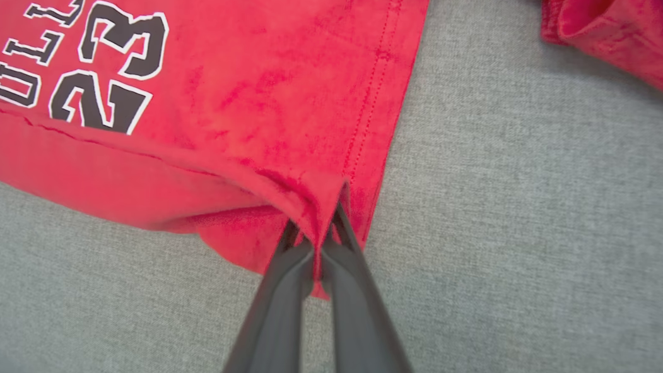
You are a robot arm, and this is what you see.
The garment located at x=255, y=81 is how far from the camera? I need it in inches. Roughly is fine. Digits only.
6
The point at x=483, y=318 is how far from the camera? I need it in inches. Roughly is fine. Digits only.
5
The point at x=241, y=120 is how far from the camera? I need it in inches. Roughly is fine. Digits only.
6
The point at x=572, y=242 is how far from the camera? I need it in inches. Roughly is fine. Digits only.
5
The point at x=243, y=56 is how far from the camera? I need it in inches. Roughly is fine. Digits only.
6
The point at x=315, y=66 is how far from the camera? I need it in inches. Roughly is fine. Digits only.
6
